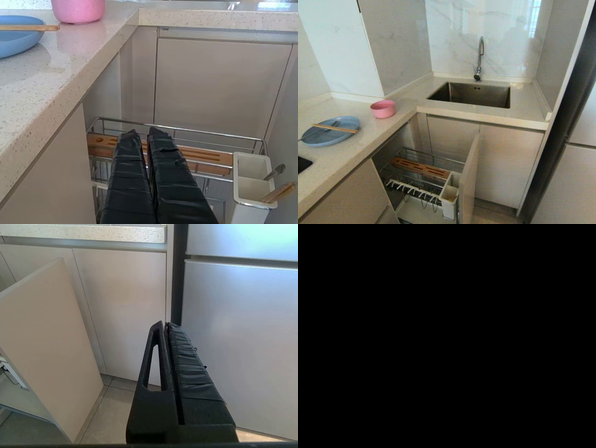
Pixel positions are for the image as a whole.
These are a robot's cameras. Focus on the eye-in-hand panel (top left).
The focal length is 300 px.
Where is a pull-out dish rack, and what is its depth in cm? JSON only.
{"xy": [205, 154], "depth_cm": 69.7}
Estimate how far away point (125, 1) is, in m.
0.790
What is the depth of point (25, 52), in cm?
46.7
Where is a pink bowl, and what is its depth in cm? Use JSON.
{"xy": [77, 3], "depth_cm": 57.8}
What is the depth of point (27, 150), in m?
0.294
